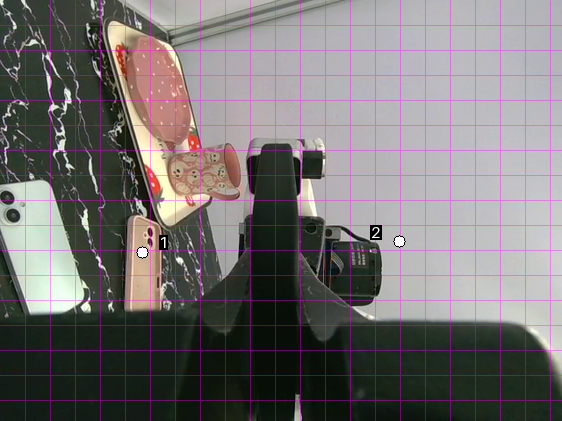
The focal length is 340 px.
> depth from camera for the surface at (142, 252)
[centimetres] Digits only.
53.5
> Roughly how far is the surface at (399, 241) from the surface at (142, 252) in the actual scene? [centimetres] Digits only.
57.9
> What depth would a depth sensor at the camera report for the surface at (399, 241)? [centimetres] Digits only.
82.4
